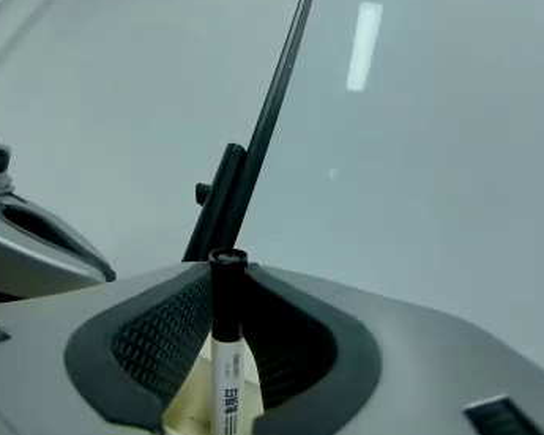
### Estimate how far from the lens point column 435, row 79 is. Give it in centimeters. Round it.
22 cm

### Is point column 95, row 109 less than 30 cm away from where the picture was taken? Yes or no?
no

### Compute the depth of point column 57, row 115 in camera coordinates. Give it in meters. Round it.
0.65 m

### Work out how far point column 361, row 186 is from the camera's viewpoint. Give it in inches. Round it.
9 in

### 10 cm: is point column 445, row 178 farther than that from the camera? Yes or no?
yes

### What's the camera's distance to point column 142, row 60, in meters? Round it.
0.64 m

